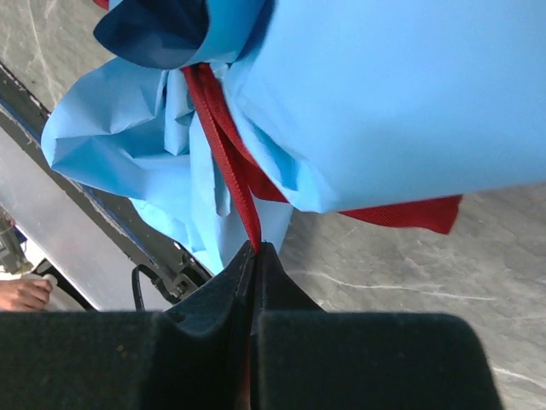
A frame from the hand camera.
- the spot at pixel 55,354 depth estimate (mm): 31
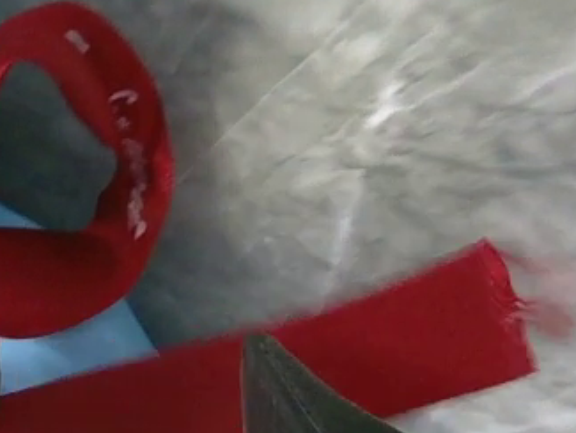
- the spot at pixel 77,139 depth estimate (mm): 177
